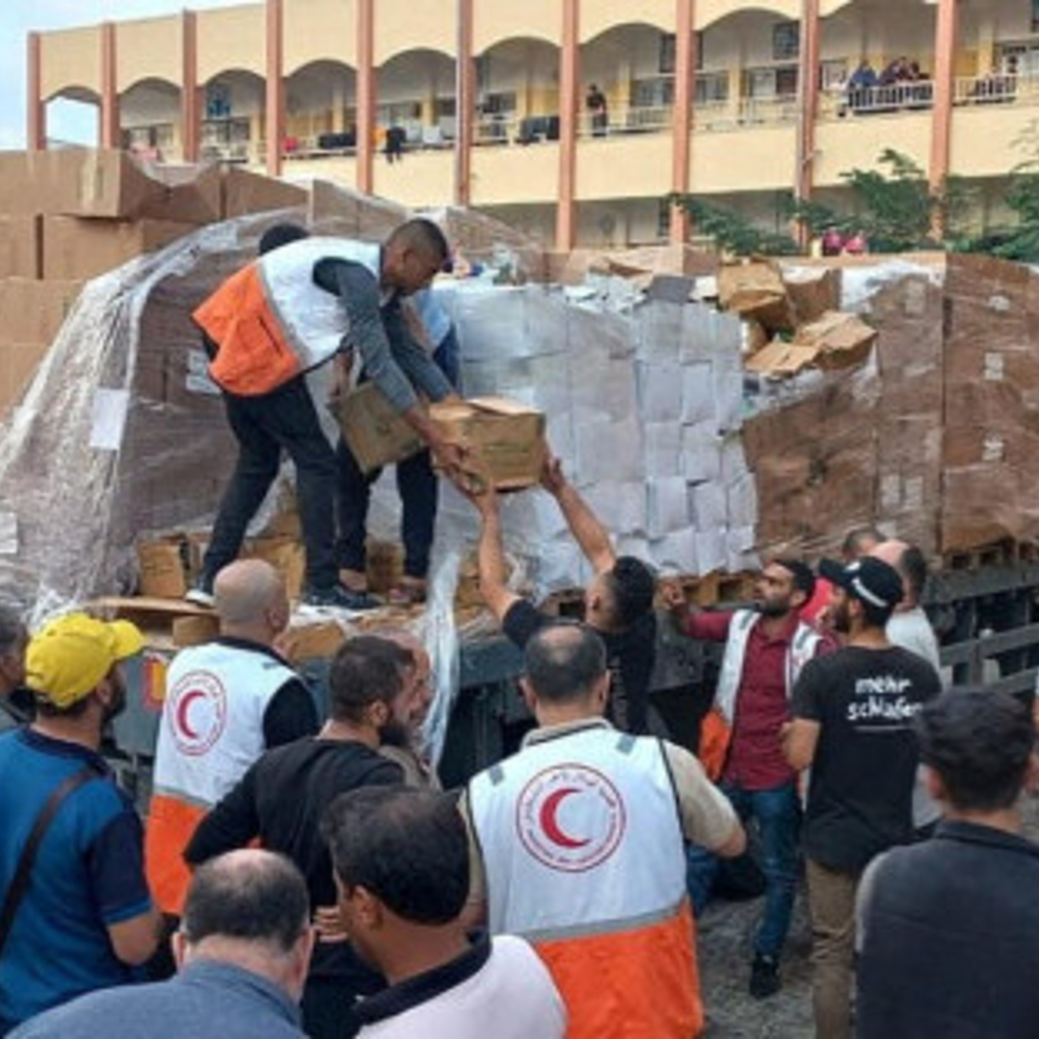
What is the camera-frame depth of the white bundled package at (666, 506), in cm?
631.6
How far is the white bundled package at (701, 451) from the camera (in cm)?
650.4
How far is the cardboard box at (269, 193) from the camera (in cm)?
644.9
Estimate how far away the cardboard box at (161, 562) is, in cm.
563.9
